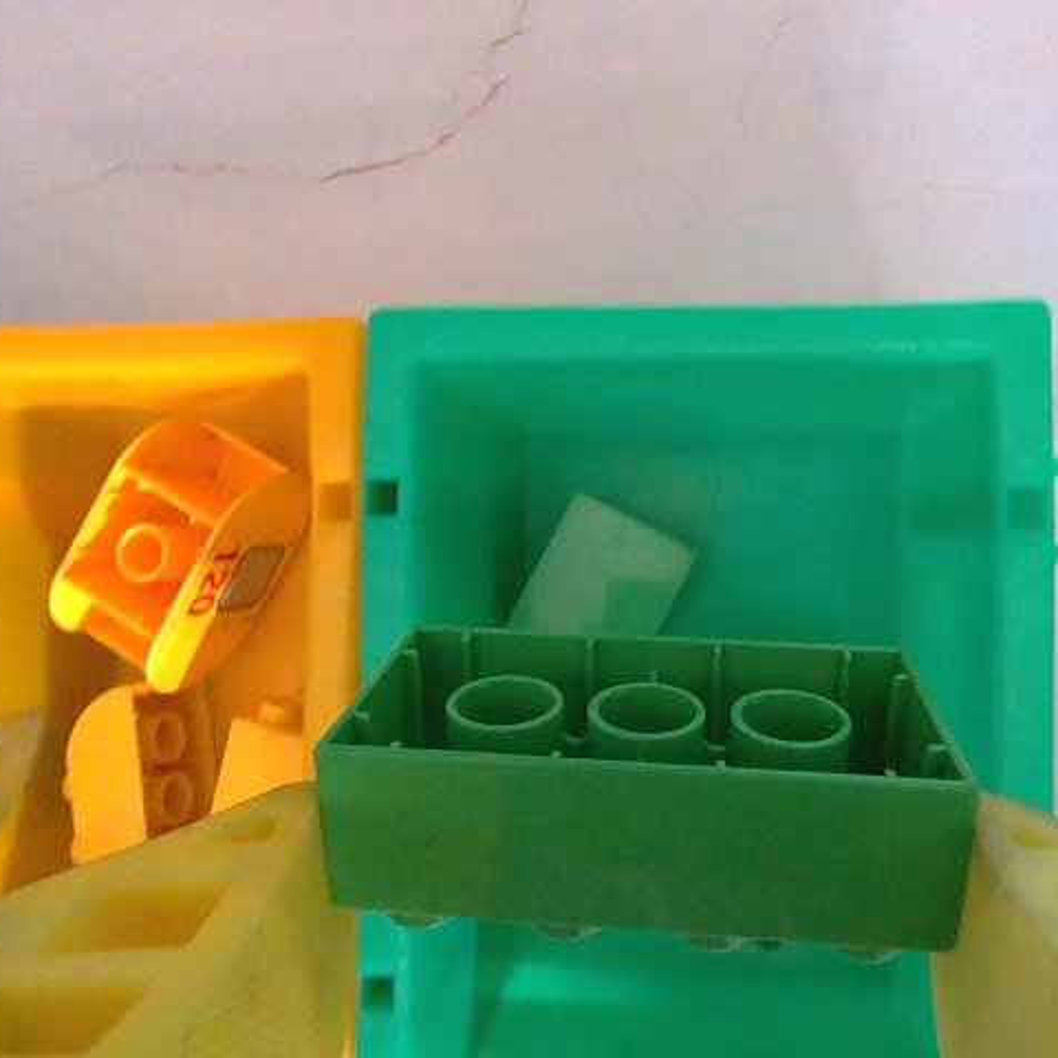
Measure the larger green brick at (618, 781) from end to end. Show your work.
Actual size ≈ 6.2 cm
Endpoints: (318, 762), (975, 804)
Apparent size = √((975 - 318)² + (804 - 762)²) = 658 px
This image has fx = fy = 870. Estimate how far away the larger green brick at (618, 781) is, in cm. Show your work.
Distance = focal length × actual size / apparent size = 870 × 6.2 / 658 = 8.2 cm
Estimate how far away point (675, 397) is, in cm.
18.3
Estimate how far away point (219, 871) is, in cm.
7.3
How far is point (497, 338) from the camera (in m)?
0.156
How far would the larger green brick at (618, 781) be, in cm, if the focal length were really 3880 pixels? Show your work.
Distance = focal length × actual size / apparent size = 3880 × 6.2 / 658 = 36.6 cm
